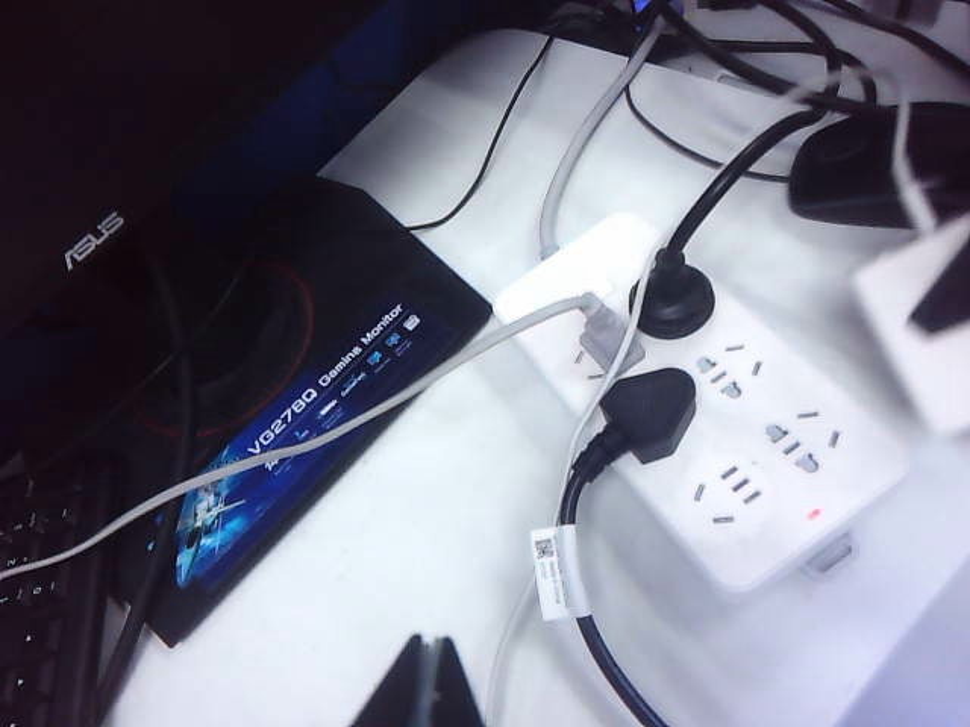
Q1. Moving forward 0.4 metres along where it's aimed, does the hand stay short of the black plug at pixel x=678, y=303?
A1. No

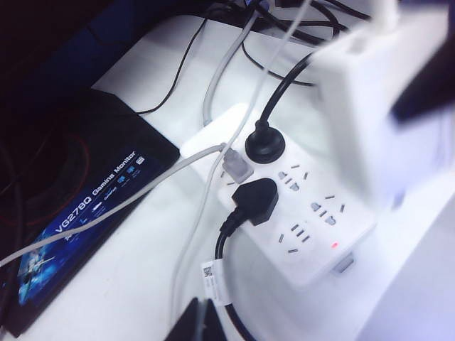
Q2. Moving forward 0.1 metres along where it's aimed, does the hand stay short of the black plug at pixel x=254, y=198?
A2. Yes

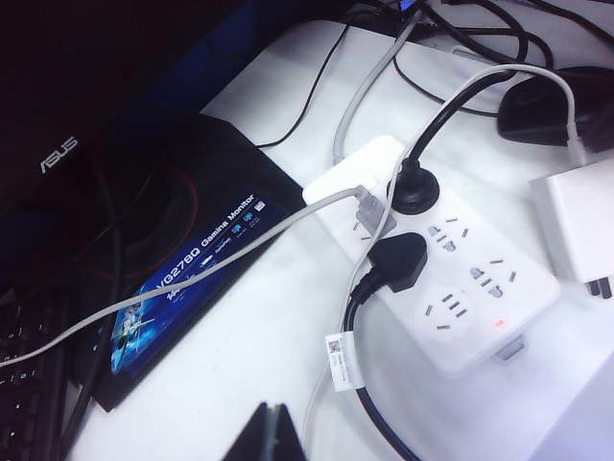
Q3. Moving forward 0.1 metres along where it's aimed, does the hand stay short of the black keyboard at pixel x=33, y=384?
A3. Yes

